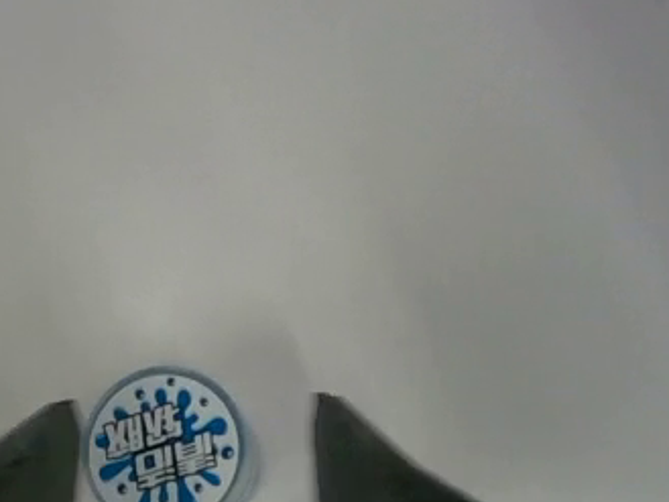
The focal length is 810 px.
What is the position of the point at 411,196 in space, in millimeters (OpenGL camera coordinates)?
(36, 26, -400)

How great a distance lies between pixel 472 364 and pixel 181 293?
0.139 m

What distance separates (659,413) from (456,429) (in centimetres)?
8.8

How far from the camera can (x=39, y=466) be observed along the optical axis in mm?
99

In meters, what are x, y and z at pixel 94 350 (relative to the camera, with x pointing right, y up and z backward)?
(-0.115, -0.048, -0.372)

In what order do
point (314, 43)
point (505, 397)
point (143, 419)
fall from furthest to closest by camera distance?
1. point (314, 43)
2. point (505, 397)
3. point (143, 419)

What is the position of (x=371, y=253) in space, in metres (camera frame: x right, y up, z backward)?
(0.016, -0.001, -0.390)

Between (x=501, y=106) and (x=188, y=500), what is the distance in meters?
0.247

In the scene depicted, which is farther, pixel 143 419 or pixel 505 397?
pixel 505 397

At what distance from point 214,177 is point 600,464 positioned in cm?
22.2

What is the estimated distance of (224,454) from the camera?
29.2 cm

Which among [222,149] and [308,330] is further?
[222,149]

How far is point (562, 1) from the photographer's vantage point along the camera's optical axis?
1.431 feet

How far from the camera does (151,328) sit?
37.6 cm

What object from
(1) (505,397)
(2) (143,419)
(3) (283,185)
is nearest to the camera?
(2) (143,419)

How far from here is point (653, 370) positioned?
1.227ft

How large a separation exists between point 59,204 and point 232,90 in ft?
0.348

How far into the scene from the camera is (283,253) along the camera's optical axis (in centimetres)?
38.9

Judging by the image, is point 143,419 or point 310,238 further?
point 310,238

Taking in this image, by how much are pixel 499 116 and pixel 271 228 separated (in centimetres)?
12.5

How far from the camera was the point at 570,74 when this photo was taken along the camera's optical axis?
42.2 centimetres

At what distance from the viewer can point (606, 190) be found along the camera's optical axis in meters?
0.402

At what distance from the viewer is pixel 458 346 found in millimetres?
376
